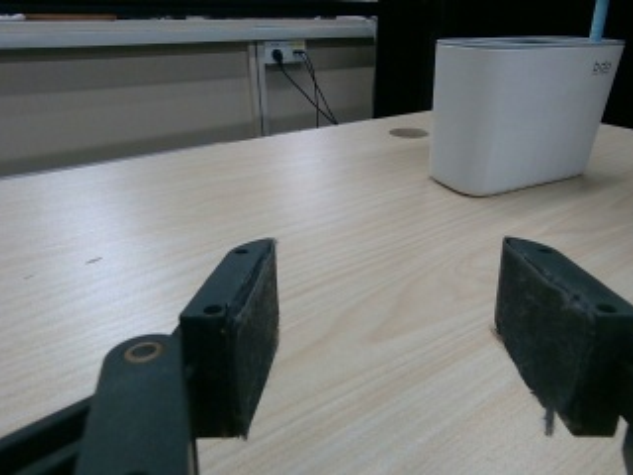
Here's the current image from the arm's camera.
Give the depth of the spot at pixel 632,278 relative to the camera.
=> 231mm
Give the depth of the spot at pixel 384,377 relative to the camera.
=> 175mm
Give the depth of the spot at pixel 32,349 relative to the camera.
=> 198mm
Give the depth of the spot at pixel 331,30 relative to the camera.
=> 1626mm
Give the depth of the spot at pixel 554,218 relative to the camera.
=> 300mm
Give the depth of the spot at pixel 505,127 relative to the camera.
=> 307mm
